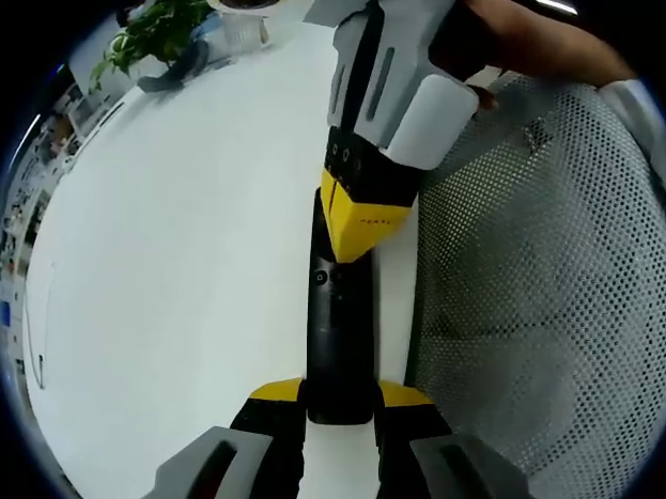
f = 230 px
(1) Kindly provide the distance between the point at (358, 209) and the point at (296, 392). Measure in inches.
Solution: 3.3 inches
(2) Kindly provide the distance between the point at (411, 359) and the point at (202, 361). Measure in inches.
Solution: 5.6 inches
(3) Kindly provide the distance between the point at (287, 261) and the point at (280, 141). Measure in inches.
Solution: 4.9 inches
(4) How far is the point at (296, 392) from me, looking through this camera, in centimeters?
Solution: 8.8 centimeters
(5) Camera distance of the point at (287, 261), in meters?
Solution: 0.150 meters
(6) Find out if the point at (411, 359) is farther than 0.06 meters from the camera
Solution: yes
